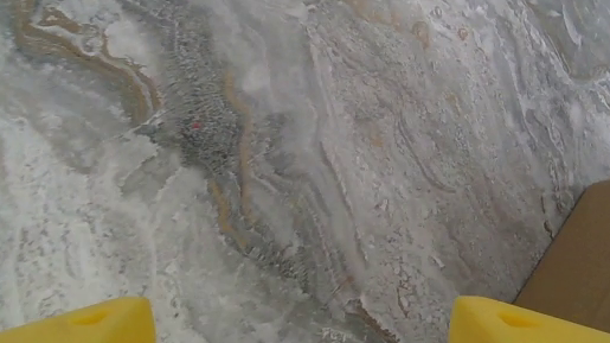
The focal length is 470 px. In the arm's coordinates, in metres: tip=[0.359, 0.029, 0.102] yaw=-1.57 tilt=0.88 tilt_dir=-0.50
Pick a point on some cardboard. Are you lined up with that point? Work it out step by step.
Cardboard: pixel (601, 277)
Spot straight below the gripper: (180, 307)
Offset right in the picture ≈ 0.185 m
Offset up in the picture ≈ 0.011 m
Picture right, in the arm's axes = (cos(yaw), sin(yaw)) = (cos(-1.57), sin(-1.57)) = (0.001, -1.000)
Picture up, in the arm's axes = (-sin(yaw), cos(yaw)) = (1.000, 0.001)
Move = offset right × picture right + offset up × picture up = 0.185 × (0.001, -1.000) + 0.011 × (1.000, 0.001) = (0.011, -0.185) m
Goal = tip + move = (0.359, 0.029) + (0.011, -0.185) = (0.370, -0.156) m
Length of the move = √(0.011² + (-0.185)²) = 0.185 m
Lined up (within 0.02 m)? 0.185 ≥ 0.02, so no
